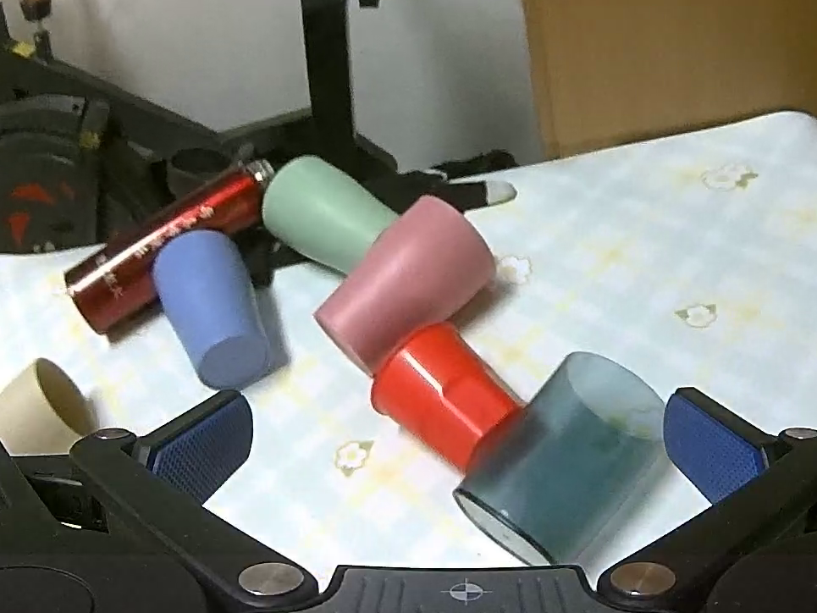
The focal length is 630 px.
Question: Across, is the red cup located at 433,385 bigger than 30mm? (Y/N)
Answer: Y

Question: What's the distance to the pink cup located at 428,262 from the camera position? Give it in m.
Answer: I'd estimate 0.370m.

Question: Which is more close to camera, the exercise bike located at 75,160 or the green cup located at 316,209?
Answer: The green cup is in front.

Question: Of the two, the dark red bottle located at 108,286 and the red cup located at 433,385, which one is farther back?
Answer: It's the dark red bottle.

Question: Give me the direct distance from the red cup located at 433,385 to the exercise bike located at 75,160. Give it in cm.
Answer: 82.1cm or so.

